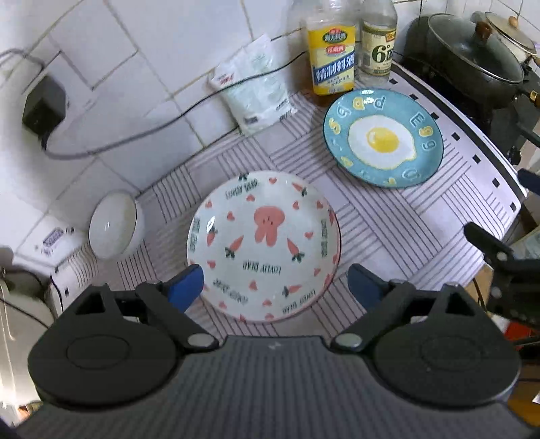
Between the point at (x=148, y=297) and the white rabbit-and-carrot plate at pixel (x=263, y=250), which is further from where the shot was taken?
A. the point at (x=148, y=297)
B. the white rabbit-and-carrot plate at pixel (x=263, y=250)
B
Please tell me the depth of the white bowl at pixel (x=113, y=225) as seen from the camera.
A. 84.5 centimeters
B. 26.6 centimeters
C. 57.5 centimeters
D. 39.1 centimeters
D
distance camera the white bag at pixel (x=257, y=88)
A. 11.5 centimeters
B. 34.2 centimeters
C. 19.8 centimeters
B
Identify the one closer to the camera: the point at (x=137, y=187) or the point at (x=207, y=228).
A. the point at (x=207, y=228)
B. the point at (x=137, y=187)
A
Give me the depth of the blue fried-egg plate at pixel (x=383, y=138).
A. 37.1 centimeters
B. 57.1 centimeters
A
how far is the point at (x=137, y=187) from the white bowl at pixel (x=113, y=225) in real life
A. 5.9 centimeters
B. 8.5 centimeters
B
